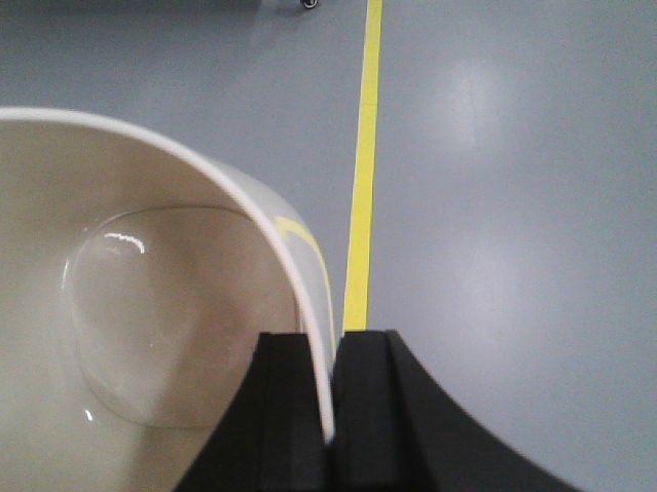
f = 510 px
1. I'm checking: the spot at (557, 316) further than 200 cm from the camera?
no
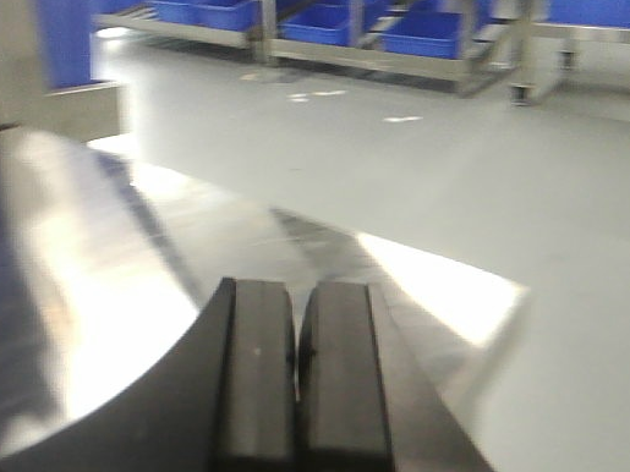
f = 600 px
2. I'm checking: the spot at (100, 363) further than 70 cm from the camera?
no
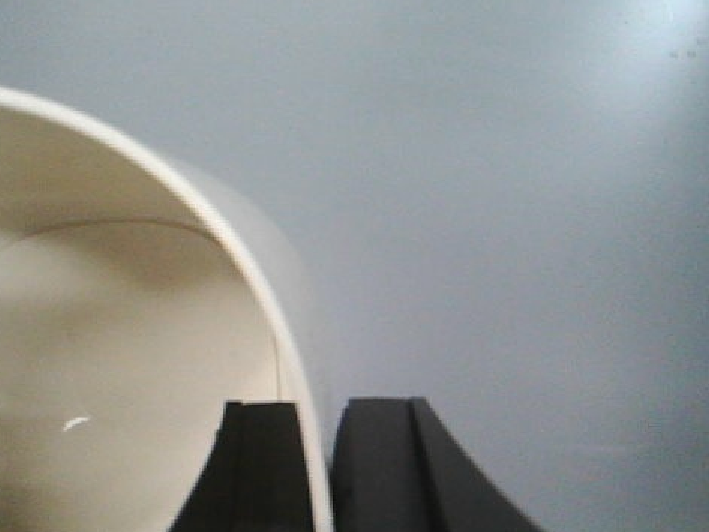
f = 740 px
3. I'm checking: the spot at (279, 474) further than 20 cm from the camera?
no
